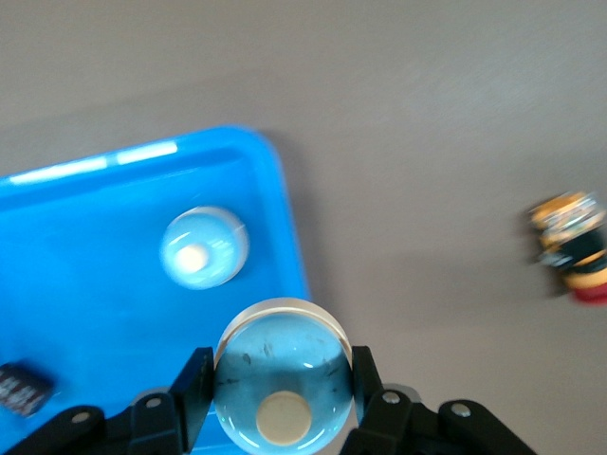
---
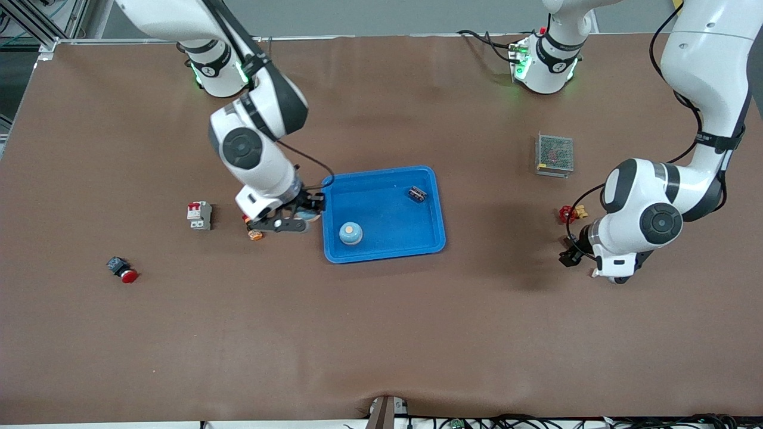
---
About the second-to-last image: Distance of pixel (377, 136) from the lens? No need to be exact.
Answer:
28 cm
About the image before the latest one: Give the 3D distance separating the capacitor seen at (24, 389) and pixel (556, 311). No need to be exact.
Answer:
45 cm
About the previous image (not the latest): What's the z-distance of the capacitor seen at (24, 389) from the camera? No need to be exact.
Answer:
32 cm
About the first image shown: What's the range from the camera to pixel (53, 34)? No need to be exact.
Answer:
28 cm
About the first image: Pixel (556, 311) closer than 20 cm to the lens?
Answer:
no
